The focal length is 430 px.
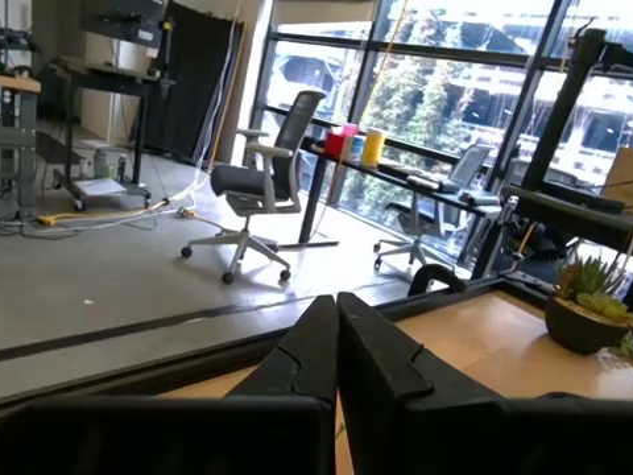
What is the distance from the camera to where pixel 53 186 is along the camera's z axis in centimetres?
295.8

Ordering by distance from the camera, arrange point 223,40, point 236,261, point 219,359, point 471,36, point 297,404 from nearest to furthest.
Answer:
point 297,404 → point 219,359 → point 236,261 → point 471,36 → point 223,40

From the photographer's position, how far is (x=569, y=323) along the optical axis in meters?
0.59

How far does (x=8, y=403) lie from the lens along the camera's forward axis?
260 millimetres

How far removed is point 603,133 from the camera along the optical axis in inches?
111.70

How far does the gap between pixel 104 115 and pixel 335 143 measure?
7.532ft

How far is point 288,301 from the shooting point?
227.1 centimetres

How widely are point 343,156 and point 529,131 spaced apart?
5.120 feet

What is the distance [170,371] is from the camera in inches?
12.52

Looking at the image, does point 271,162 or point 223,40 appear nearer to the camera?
point 271,162

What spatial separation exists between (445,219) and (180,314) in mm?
2031

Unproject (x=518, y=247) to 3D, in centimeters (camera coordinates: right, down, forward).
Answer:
(107.3, 5.4, 232.6)

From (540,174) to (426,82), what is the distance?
2.75m

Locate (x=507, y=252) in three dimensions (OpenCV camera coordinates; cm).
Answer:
(102.5, 8.3, 236.0)

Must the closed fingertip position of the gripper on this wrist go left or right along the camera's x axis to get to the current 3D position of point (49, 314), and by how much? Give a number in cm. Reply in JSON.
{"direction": "left", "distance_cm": 108.2}

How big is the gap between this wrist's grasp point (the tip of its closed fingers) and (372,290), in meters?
2.64

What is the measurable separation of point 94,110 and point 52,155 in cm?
89.4

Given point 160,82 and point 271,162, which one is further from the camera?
point 160,82

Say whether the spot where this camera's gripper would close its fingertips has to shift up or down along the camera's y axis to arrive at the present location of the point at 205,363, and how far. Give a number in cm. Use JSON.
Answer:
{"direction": "down", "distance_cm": 8.2}

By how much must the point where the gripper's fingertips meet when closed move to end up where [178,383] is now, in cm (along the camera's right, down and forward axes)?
(-11.1, 9.3, 21.3)

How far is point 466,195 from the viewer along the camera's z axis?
6.903ft

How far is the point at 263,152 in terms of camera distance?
2.28 meters

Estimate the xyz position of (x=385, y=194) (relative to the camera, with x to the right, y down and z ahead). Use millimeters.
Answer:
(585, -367, 3712)

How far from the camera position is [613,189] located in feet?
3.59

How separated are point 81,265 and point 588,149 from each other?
10.396 ft

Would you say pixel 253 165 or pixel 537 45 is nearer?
pixel 253 165

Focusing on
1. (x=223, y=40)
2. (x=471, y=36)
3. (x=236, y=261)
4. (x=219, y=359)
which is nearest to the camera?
(x=219, y=359)
